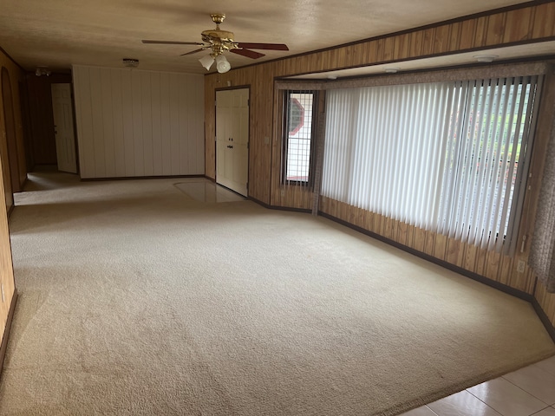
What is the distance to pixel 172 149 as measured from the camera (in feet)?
30.1

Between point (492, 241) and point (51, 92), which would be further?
point (51, 92)

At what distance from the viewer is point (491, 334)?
2.98 meters

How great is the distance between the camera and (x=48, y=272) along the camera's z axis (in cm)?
379

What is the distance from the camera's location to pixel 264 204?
6785 mm

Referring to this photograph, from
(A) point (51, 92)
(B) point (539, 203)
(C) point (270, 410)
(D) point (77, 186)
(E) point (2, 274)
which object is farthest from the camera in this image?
(A) point (51, 92)

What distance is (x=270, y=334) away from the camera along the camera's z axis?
2861mm

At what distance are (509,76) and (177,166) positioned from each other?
7.30 metres

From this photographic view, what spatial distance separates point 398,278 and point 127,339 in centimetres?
253

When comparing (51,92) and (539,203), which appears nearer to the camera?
(539,203)

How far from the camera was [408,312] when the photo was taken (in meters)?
3.27

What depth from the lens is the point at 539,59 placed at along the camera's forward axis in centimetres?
326

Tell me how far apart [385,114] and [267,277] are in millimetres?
2502

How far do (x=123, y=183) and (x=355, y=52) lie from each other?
586cm

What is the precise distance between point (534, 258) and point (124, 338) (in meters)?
3.20

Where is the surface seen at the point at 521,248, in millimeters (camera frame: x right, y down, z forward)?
(2134, 352, 3523)

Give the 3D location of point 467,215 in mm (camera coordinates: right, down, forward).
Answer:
(1868, 72, 3955)

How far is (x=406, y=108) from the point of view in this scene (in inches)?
181

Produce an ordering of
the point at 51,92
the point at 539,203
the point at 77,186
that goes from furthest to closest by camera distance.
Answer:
the point at 51,92 > the point at 77,186 > the point at 539,203

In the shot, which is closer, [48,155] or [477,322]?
[477,322]

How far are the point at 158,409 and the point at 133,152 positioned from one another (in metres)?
7.57

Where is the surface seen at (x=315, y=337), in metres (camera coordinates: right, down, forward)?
(0.27, 0.92, 2.85)

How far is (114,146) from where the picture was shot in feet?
28.5
